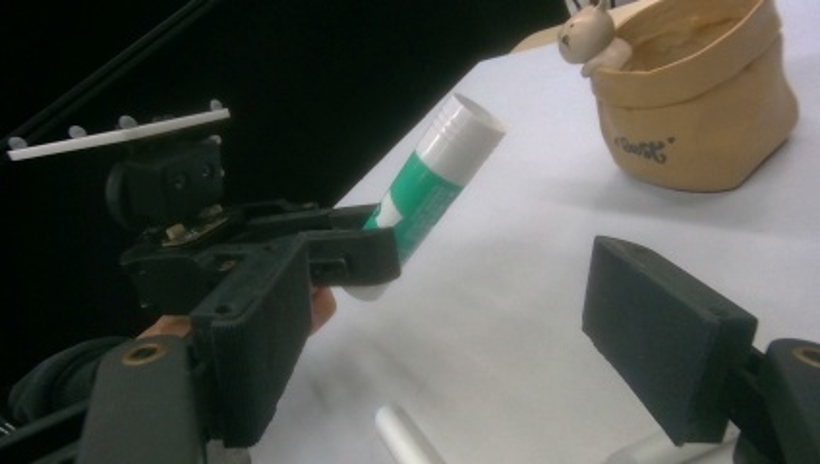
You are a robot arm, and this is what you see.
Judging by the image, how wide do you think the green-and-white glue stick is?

24 millimetres

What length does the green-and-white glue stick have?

58 millimetres

